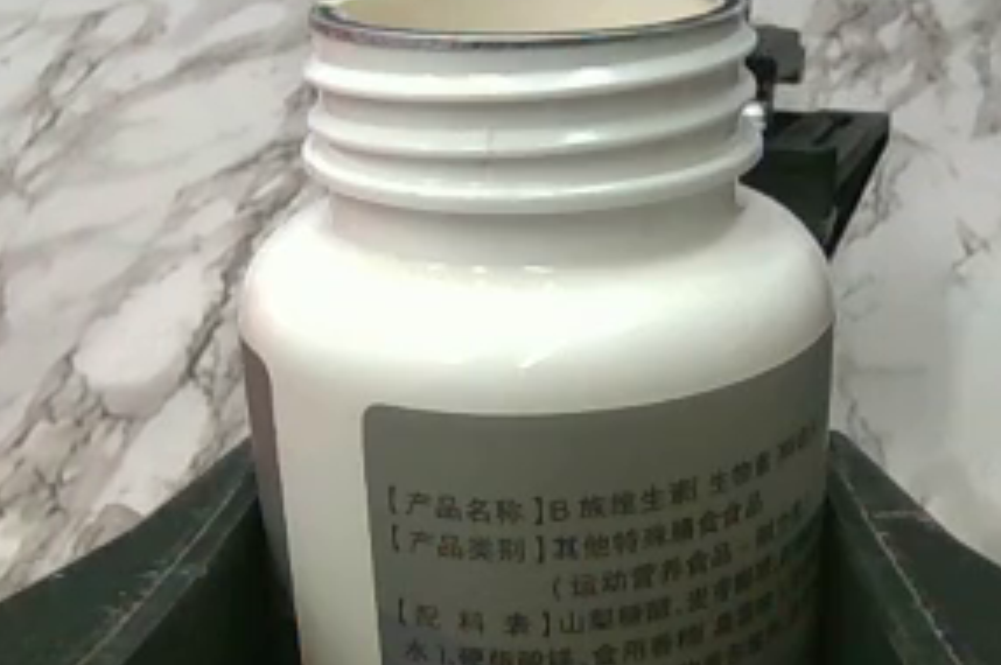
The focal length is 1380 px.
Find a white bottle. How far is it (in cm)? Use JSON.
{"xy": [540, 491], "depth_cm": 9.8}
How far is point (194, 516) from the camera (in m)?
0.12
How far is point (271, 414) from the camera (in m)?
0.11
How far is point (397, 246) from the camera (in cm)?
10.2
